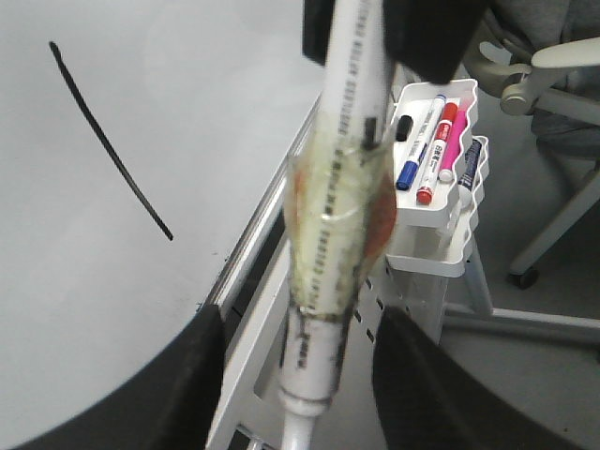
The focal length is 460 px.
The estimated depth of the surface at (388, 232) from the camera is 110mm.
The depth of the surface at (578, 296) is 1015mm.
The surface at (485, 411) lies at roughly 72mm from the camera.
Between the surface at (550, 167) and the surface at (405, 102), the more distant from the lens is the surface at (550, 167).
